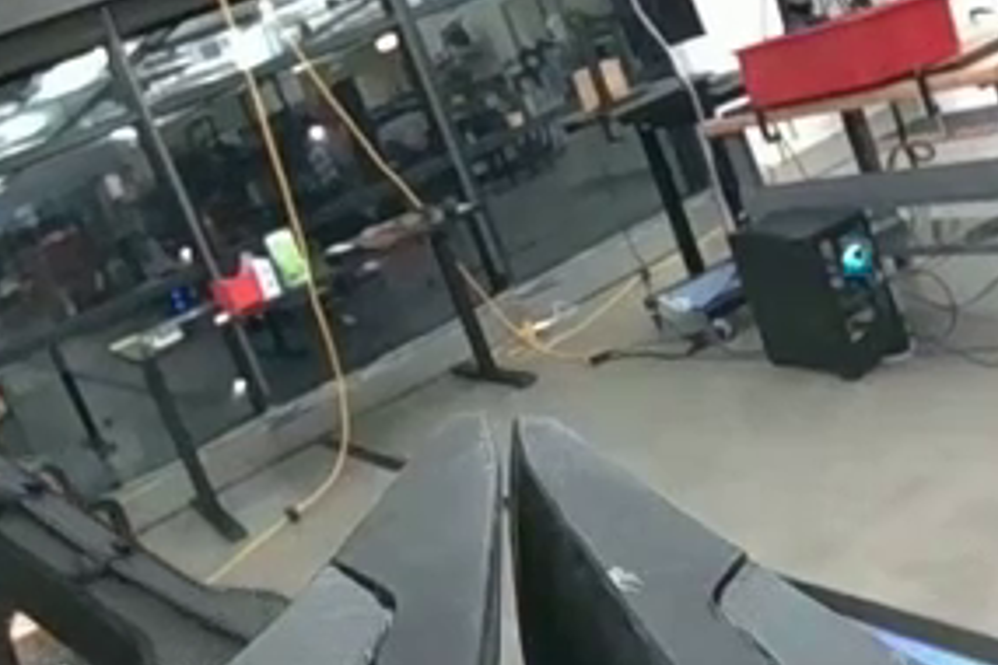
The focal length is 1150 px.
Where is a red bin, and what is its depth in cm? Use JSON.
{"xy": [845, 47], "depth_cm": 348.5}
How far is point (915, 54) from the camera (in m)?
3.330
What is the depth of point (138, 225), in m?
5.045
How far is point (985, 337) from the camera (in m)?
3.450
